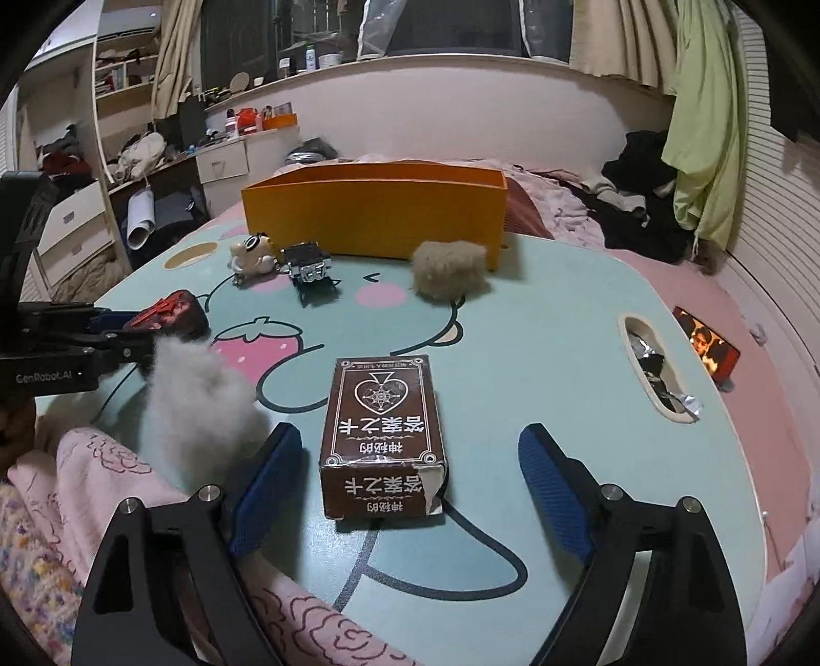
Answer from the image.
How much is the width of the brown card box?
=> 3.8 centimetres.
Tell me the distance between the camera and the brown card box.
=> 9.5 centimetres.
Give me the range from the camera to the tan fluffy ball.
=> 18.9 centimetres.
